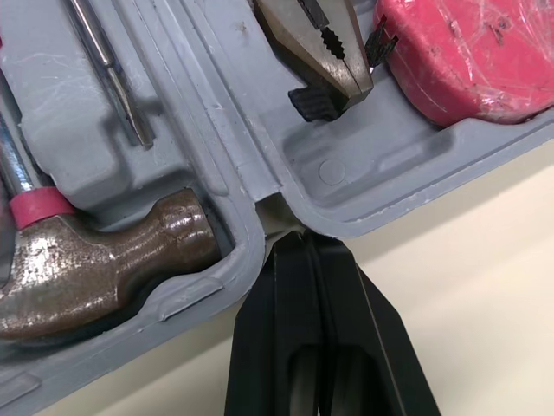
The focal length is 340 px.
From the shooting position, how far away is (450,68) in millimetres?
97

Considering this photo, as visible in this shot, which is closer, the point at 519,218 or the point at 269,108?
the point at 269,108

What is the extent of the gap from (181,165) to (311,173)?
0.120 feet

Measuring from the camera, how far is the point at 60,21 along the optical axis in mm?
91

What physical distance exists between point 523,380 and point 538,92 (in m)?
0.087

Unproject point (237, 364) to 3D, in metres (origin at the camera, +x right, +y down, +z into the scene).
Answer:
(-0.007, 0.028, 0.061)

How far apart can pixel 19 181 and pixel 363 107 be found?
0.318 ft

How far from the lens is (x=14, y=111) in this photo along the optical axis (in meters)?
0.087

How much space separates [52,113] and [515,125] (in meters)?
0.130

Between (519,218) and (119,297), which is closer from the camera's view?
(119,297)

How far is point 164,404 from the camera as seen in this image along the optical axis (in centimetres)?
9.1

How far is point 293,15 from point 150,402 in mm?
116

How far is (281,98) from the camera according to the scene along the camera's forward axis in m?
0.094

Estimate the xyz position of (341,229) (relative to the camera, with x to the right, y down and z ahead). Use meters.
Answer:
(0.016, 0.005, 0.085)

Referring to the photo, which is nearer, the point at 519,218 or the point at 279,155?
the point at 279,155

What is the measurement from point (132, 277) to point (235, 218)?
0.092 feet

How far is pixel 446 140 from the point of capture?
10.0cm

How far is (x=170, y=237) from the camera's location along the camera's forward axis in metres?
0.082

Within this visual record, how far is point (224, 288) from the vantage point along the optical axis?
0.080 m

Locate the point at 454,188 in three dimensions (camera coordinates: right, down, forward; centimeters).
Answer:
(4.7, -0.5, 9.0)

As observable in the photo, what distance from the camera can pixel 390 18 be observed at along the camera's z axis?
0.100 metres
